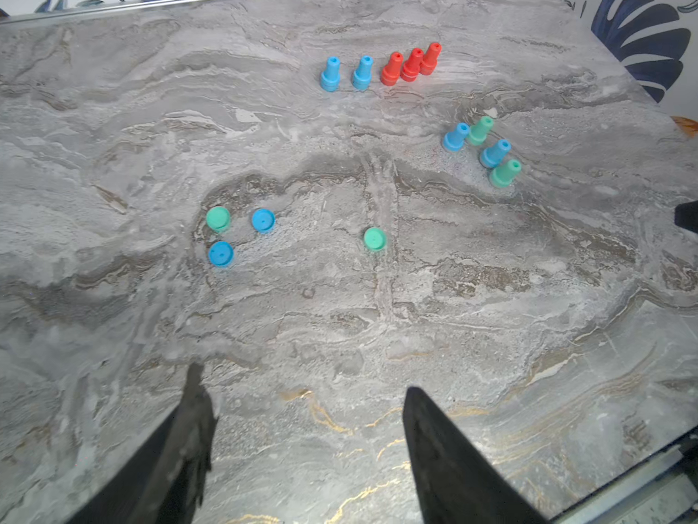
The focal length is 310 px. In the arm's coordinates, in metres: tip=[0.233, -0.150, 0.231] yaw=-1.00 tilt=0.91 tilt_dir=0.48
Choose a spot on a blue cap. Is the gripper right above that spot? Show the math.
Blue cap: pixel (262, 220)
Where the gripper would land: (283, 393)
Offset right in the image ≈ -0.028 m
Offset up in the image ≈ 0.166 m
Image right, in the arm's axes = (cos(yaw), sin(yaw)) = (cos(-1.00), sin(-1.00)) = (0.540, -0.841)
Image up, in the arm's axes = (-sin(yaw), cos(yaw)) = (0.841, 0.540)
Move = offset right · image right + offset up · image up = -0.028 · (0.540, -0.841) + 0.166 · (0.841, 0.540) = (0.124, 0.113) m
Target = tip + move = (0.233, -0.150) + (0.124, 0.113) = (0.357, -0.037) m
Distance to move = √(0.124² + 0.113²) = 0.168 m
Lined up (within 0.02 m)? 0.168 ≥ 0.02, so no
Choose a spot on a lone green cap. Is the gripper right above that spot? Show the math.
Lone green cap: pixel (375, 239)
Where the gripper would land: (283, 393)
Offset right in the image ≈ 0.103 m
Offset up in the image ≈ 0.149 m
Image right, in the arm's axes = (cos(yaw), sin(yaw)) = (cos(-1.00), sin(-1.00)) = (0.540, -0.841)
Image up, in the arm's axes = (-sin(yaw), cos(yaw)) = (0.841, 0.540)
Move = offset right · image right + offset up · image up = 0.103 · (0.540, -0.841) + 0.149 · (0.841, 0.540) = (0.181, -0.006) m
Target = tip + move = (0.233, -0.150) + (0.181, -0.006) = (0.414, -0.156) m
Distance to move = √(0.181² + (-0.006)²) = 0.181 m
Lined up (within 0.02 m)? 0.181 ≥ 0.02, so no
